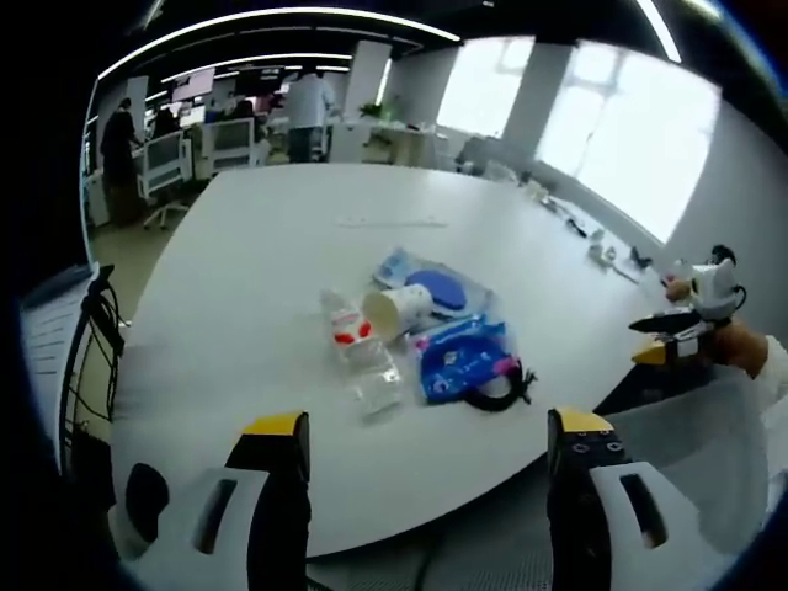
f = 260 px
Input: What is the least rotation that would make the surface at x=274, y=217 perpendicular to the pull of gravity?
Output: 0°
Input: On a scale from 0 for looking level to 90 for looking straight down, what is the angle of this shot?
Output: 41°
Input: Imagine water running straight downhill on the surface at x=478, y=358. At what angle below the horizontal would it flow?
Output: 23°
